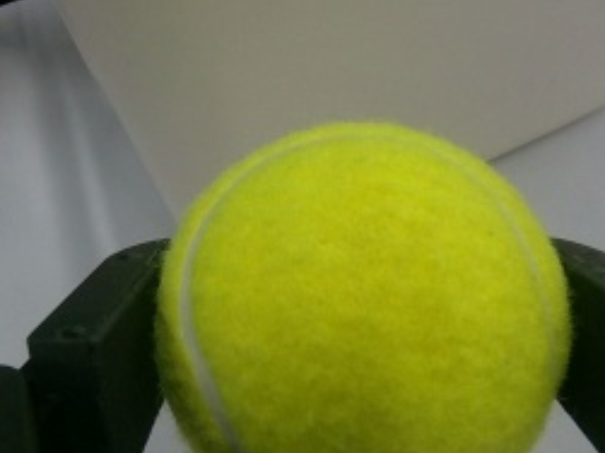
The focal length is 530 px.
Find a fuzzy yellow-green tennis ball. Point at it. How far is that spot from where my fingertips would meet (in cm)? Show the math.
Where the fingertips would meet: pixel (356, 314), depth ≈ 11.2 cm
Fuzzy yellow-green tennis ball: pixel (362, 326), depth ≈ 7.2 cm
Forward = object depth - fingertip depth = 7.2 - 11.2 = -4.0 cm
Right of the fingertips ≈ -0.2 cm
Down from the fingertips ≈ -0.1 cm
Total distance = √(forward² + right² + down²) = √((-4.0)² + (-0.2)² + (-0.1)²) = 4.0 cm
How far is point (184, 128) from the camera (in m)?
0.159
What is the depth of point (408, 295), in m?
0.073
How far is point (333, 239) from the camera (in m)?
0.074
